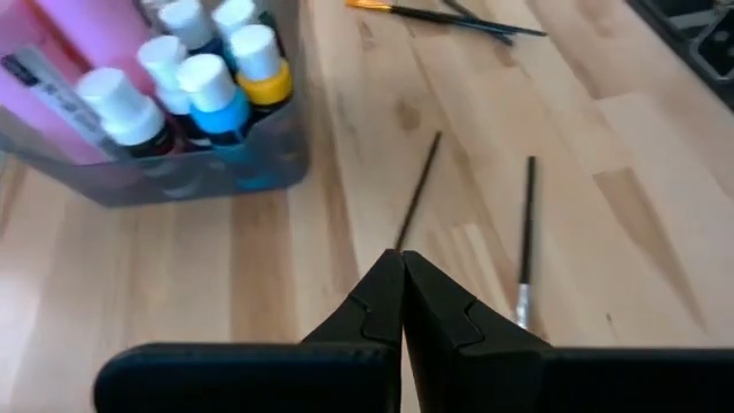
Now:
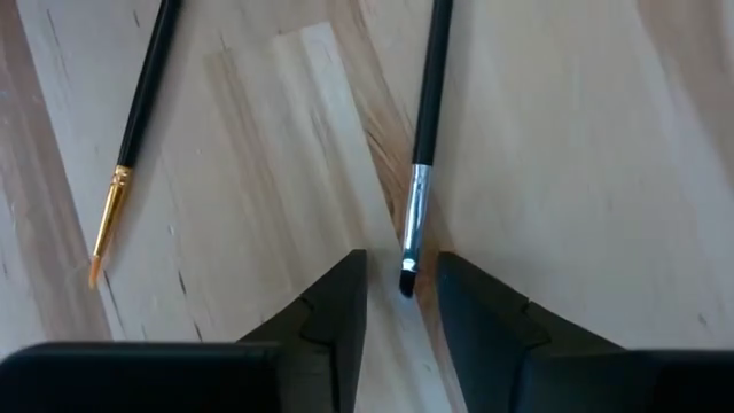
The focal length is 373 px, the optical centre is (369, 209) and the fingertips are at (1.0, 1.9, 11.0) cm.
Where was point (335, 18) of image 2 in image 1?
[480, 222]
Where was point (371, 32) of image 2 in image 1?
[497, 230]
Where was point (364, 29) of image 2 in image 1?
[494, 228]
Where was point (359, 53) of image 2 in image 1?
[491, 237]
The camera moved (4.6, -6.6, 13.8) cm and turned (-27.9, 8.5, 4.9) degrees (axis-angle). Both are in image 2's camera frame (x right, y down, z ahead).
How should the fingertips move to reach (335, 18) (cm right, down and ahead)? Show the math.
In image 1: (480, 222)
Lens distortion: small
Corrected for the turn = (480, 222) rotated by (27.9, -8.5, -4.9) degrees = (422, 22)
Shift in x = 422 − 335 = 87 px
Pixels from centre = 422 − 369 = 53 px
Depth = (focal length × move right − pixels from centre × move ahead) / shift = (373 × 4.6 − 53 × 13.8) / 87 = (1715.8 − 731.4) / 87 = 984.4 / 87 = 11.3 cm
Right of the camera = (x − centre x) × depth / focal length = (335 − 369) × 11.3 / 373 = -1.0 cm
Down from the camera = (y − centre y) × depth / focal length = (18 − 209) × 11.3 / 373 = -5.8 cm
From the fingertips = (right, down, depth) − fingertips = (-1.0, -5.8, 11.3) − (1.0, 1.9, 11.0) = (-2.0, -7.7, 0.3) cm
Between the fingers? no
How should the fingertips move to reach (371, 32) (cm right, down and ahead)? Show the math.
In image 1: (497, 230)
Lens distortion: small
Corrected for the turn = (497, 230) rotated by (27.9, -8.5, -4.9) degrees = (440, 31)
Shift in x = 440 − 371 = 69 px
Pixels from centre = 440 − 369 = 71 px
Depth = (focal length × move right − pixels from centre × move ahead) / shift = (373 × 4.6 − 71 × 13.8) / 69 = (1715.8 − 979.8) / 69 = 736 / 69 = 10.7 cm
Right of the camera = (x − centre x) × depth / focal length = (371 − 369) × 10.7 / 373 = 0.1 cm
Down from the camera = (y − centre y) × depth / focal length = (32 − 209) × 10.7 / 373 = -5.1 cm
From the fingertips = (right, down, depth) − fingertips = (0.1, -5.1, 10.7) − (1.0, 1.9, 11.0) = (-0.9, -7.0, -0.3) cm
Between the fingers? no
